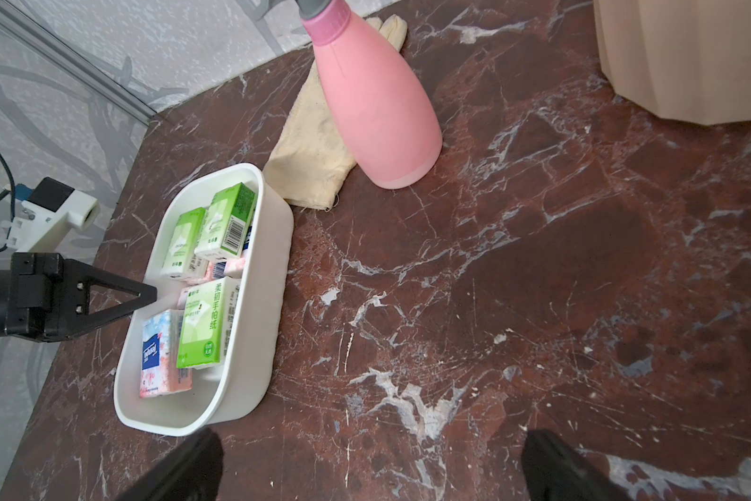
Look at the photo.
If the barcode at 234,235 is your reference, is the dark blue label at 153,357 up or down in this image?
down

Looking at this image, would you say the dark blue label at 153,357 sits to the right of the gripper?
nope

With the gripper not moving, is it right or left that the barcode at 234,235 must go in the image to align with it?
right

